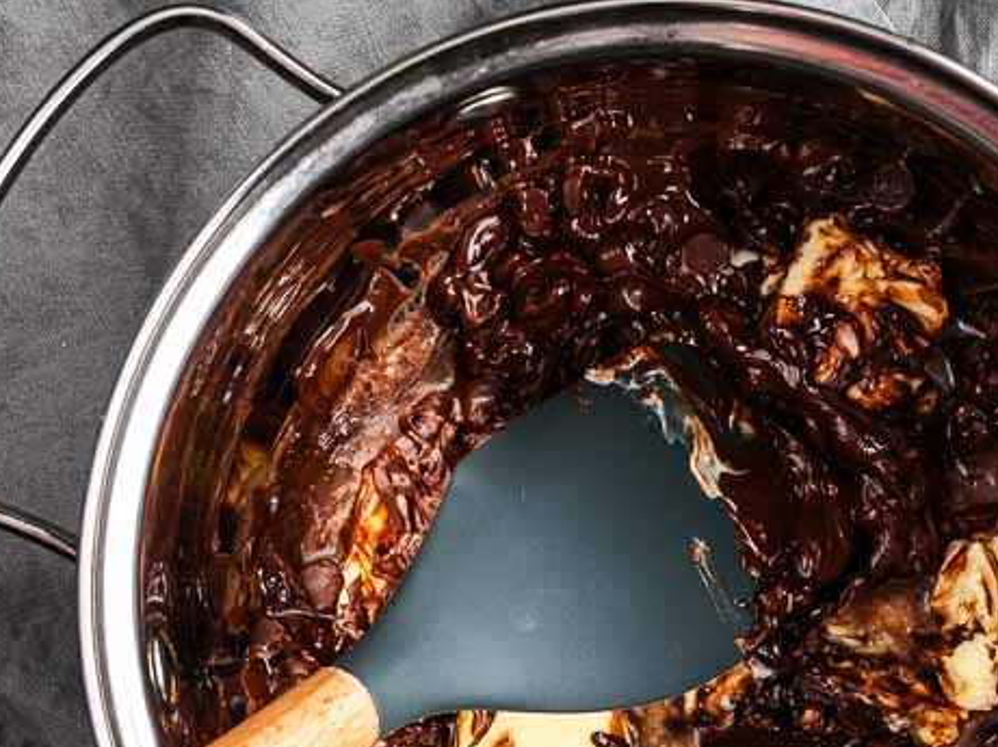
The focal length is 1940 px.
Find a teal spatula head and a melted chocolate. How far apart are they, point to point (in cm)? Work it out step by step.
Teal spatula head: pixel (563, 574), depth ≈ 37.6 cm
Melted chocolate: pixel (786, 479), depth ≈ 39.5 cm
Gap in the image plane ≈ 4.8 cm
Depth gap = 39.5 - 37.6 = 1.9 cm
Distance = sqrt(gap in the image plane^2 + depth gap^2) = sqrt(4.8^2 + 1.9^2) = 5.2 cm
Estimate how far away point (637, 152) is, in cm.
36.7
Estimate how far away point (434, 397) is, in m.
0.390
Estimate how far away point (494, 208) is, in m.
0.368
